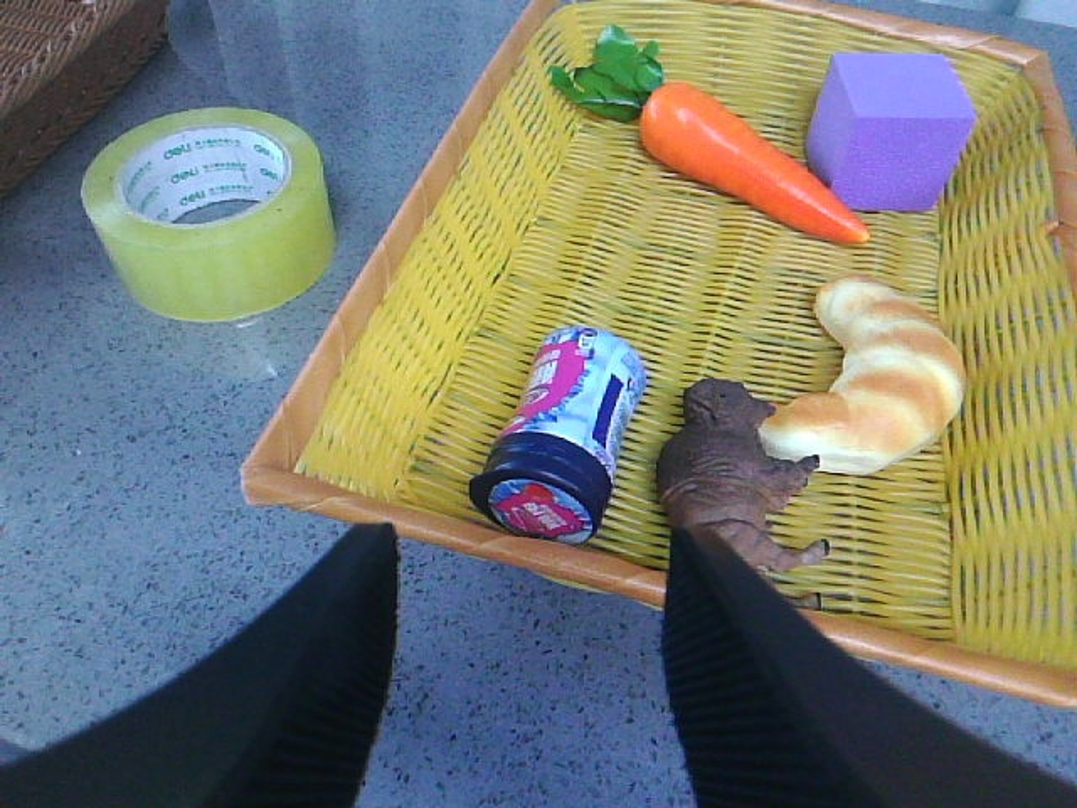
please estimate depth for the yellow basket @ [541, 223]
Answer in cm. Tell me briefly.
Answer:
44.0 cm from the camera.
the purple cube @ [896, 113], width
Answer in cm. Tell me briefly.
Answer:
Best guess: 8.1 cm.
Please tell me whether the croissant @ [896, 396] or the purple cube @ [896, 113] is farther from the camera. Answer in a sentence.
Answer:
The purple cube, it's more distant.
